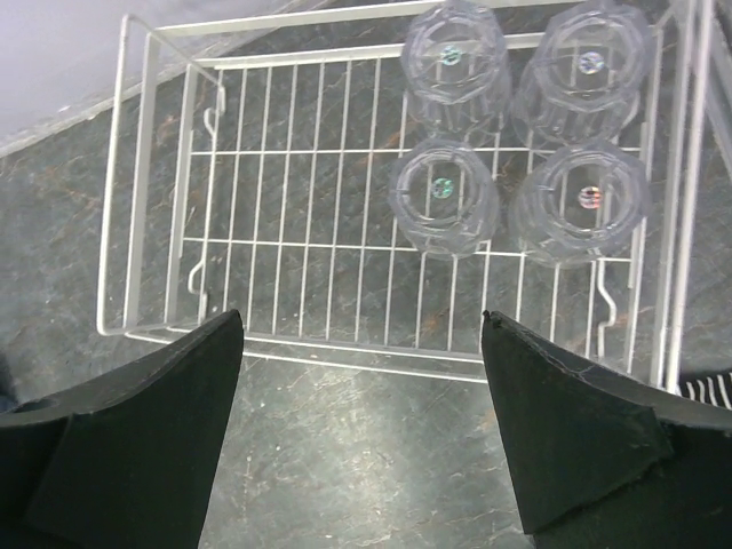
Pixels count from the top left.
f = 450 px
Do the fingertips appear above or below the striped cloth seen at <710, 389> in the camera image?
Above

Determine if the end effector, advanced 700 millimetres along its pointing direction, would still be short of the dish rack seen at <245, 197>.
No

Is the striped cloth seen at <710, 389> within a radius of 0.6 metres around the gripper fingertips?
Yes

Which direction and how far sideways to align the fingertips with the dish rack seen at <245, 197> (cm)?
12.4 centimetres left

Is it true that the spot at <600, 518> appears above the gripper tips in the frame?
No

